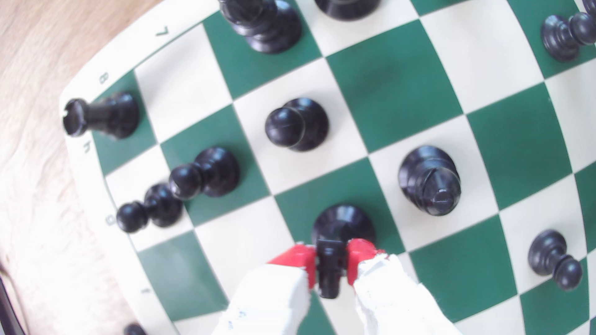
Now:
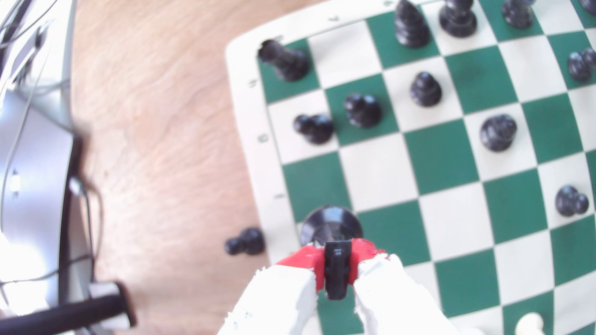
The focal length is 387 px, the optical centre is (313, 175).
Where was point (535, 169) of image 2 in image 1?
[495, 217]
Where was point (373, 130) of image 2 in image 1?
[234, 196]
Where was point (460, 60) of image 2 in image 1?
[355, 57]
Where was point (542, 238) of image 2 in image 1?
[513, 307]
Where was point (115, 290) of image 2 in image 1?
out of view
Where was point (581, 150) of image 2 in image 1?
[569, 172]
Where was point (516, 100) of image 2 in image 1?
[459, 112]
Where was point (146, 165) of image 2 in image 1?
[29, 250]
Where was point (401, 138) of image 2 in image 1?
[273, 202]
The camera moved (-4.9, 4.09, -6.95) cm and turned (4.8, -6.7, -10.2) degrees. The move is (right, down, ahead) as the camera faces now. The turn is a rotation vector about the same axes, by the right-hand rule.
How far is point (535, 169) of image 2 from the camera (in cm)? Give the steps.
In image 1: (495, 217)
Lens distortion: too large to triangulate
Depth ≈ 18.2 cm
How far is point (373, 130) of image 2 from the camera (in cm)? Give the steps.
In image 1: (234, 196)
Lens distortion: small
Corrected for the turn = (234, 196) rotated by (-4.8, 6.7, 10.2) degrees = (274, 218)
Disparity in x = 274 − 373 = -99 px
Pixels from centre = 274 − 313 = -39 px
Depth = (focal length × move right − pixels from centre × move ahead) / disparity = (387 × (-4.9) − (-39) × (-6.95)) / (-99) = (-1896.3 − 271.05) / (-99) = -2167.35 / (-99) = 21.9 cm
